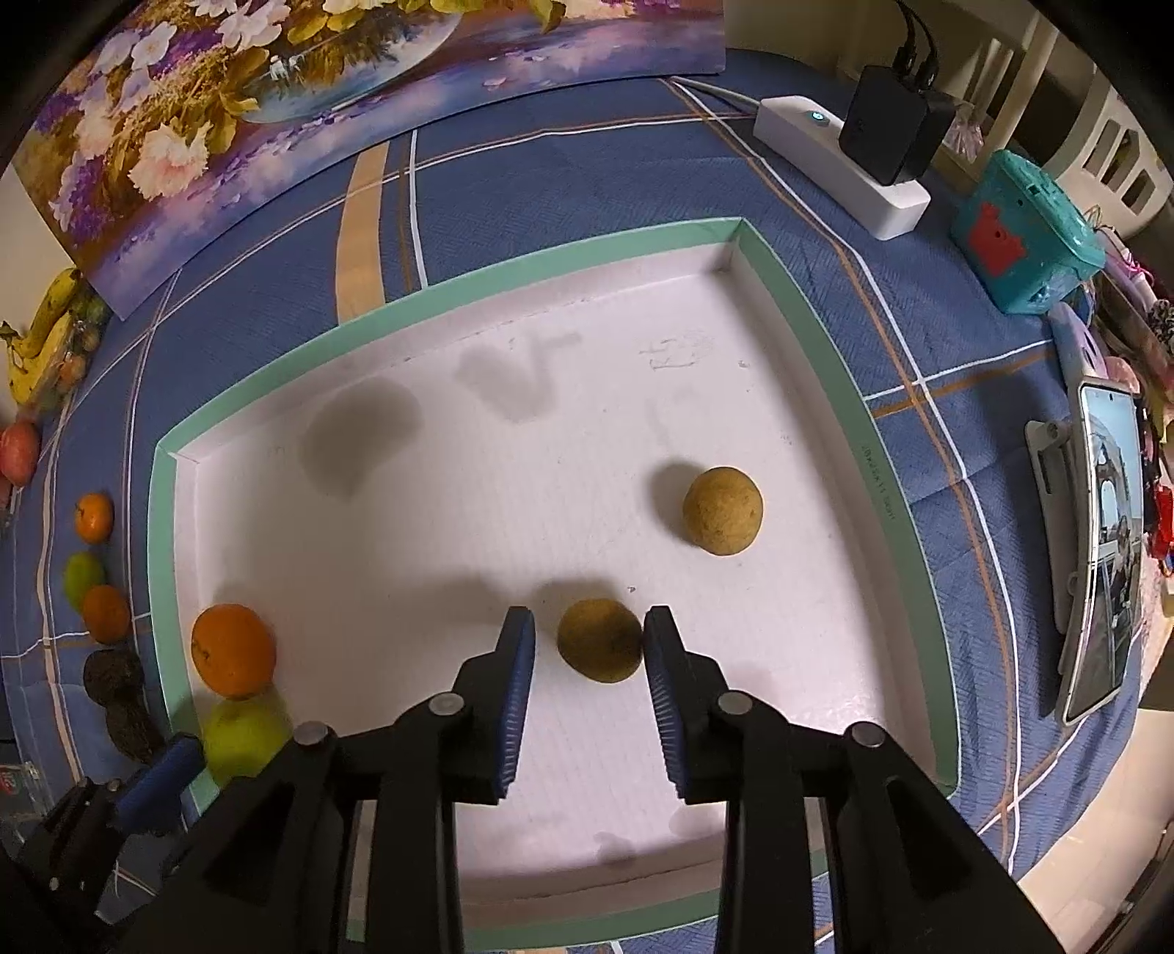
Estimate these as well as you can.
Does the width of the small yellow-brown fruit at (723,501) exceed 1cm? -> Yes.
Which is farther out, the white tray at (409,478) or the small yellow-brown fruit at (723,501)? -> white tray
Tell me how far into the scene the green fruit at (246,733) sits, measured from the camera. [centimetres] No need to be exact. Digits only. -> 11
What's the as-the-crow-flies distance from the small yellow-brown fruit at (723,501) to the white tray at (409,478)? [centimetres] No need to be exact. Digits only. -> 11
